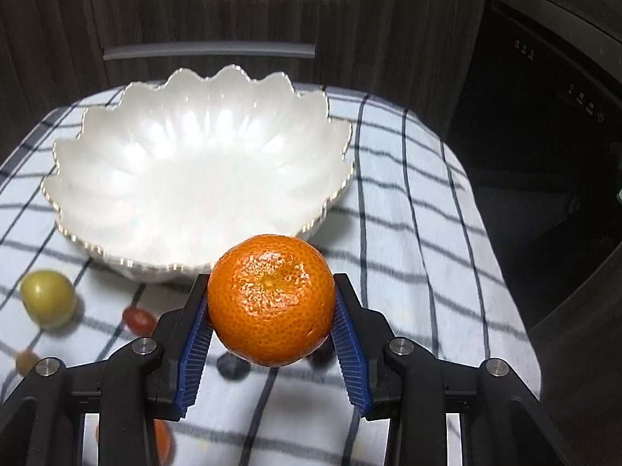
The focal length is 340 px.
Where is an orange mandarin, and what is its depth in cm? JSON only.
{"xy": [271, 299], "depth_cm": 9.2}
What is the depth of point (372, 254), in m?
0.272
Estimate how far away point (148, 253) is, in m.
0.265
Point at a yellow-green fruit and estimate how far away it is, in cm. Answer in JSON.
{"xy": [47, 297], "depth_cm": 19.6}
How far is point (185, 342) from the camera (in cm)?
7.7
